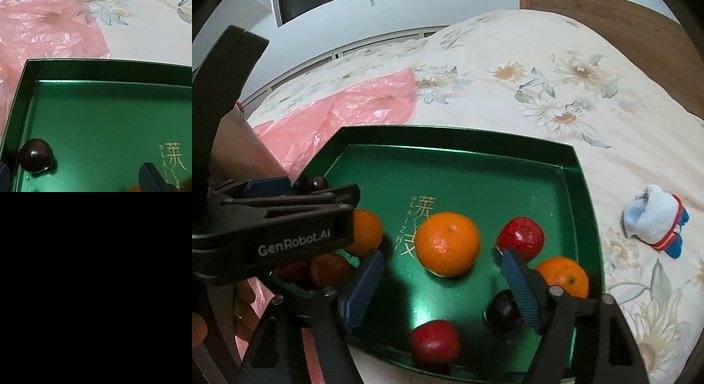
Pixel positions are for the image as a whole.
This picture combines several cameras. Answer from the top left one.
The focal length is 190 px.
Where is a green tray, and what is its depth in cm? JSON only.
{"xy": [133, 66], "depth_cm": 18.4}
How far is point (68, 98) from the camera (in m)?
0.194
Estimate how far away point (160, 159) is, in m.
0.154
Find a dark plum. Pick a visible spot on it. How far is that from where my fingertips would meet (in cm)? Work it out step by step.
Where the fingertips would meet: at (72, 163), depth ≈ 13.1 cm
Dark plum: at (36, 159), depth ≈ 14.2 cm
Ahead = object depth − fingertip depth = 14.2 − 13.1 = 1.1 cm
Right of the fingertips ≈ -2.8 cm
Down from the fingertips ≈ 0.0 cm
Straight-line distance = √(ahead² + right² + down²) = √(1.1² + (-2.8)² + 0.0²) = 3.0 cm
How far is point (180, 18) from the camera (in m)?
0.280
